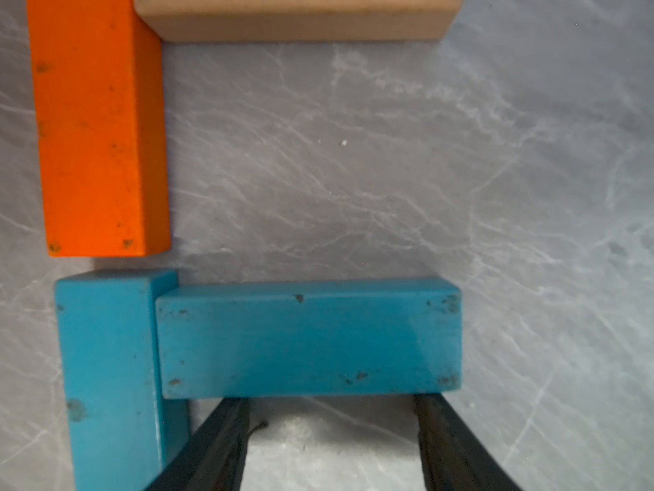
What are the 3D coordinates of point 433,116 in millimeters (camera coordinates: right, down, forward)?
(35, -39, 88)

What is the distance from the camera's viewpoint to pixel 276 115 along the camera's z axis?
9.0 centimetres

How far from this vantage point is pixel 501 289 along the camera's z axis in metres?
0.09

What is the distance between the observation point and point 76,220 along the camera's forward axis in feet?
0.27

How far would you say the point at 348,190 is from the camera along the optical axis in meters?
0.09

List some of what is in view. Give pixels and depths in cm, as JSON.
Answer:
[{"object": "tabletop", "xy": [545, 191], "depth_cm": 8.9}, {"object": "orange block", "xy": [97, 128], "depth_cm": 7.8}, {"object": "tan block", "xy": [294, 18], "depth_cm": 7.6}, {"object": "teal bar", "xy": [309, 336], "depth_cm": 8.1}]

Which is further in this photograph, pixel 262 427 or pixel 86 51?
pixel 262 427

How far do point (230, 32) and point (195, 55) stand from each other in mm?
15

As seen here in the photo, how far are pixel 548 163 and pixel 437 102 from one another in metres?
0.04

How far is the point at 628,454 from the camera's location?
97 mm

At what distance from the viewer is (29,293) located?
100 millimetres

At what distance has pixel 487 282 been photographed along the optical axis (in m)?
0.09

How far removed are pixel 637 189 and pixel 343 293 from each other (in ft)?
0.34

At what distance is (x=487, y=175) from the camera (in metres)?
0.09

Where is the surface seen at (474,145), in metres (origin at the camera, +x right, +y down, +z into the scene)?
(0.048, -0.031, 0.088)

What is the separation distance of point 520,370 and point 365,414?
56 mm
